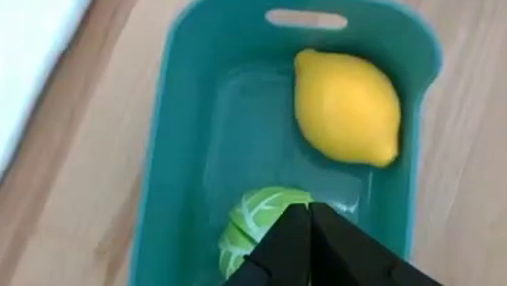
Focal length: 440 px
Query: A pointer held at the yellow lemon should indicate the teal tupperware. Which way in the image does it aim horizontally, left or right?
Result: left
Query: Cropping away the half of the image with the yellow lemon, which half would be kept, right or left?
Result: left
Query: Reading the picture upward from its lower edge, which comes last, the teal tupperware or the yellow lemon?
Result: the yellow lemon
